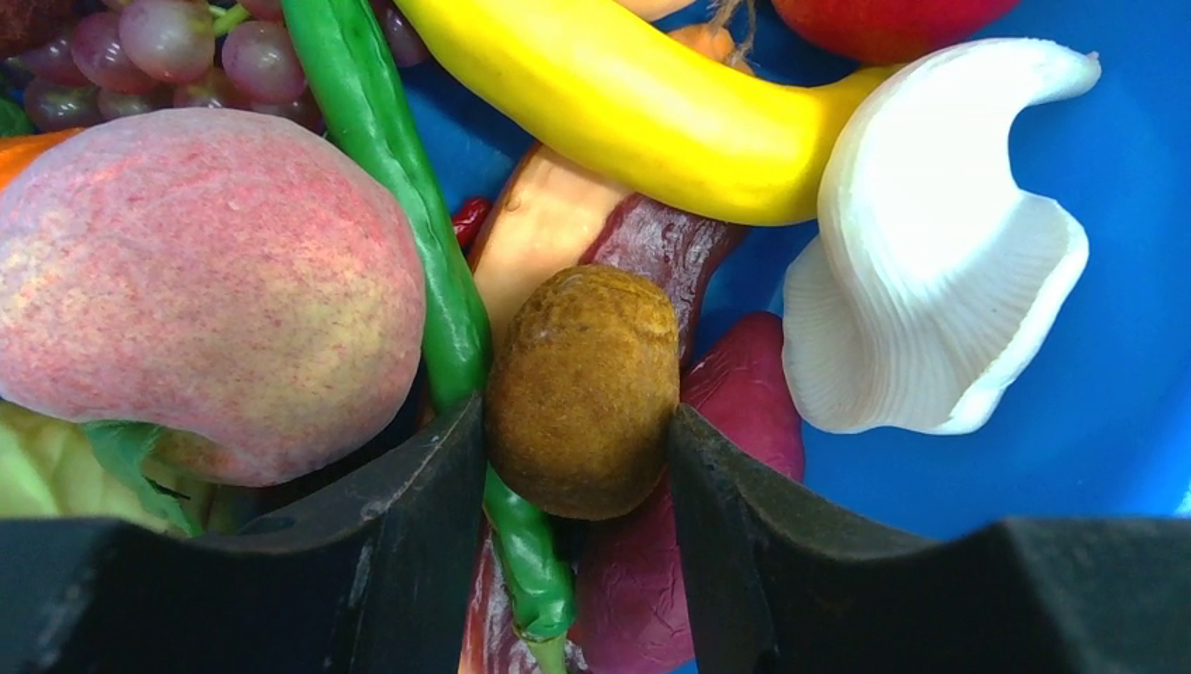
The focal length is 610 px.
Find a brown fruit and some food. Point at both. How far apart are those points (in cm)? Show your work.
Brown fruit: at (580, 399), depth: about 12.8 cm
Food: at (936, 273), depth: about 12.7 cm
Gap in the image plane: about 7.9 cm
Depth gap = 12.8 - 12.7 = 0.1 cm
Total distance = sqrt(gap in the image plane^2 + depth gap^2) = sqrt(7.9^2 + 0.1^2) = 7.9 cm
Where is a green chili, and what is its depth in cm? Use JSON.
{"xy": [340, 45], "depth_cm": 12.9}
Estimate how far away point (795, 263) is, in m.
0.183
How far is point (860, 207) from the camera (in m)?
0.132
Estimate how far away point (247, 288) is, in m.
0.087
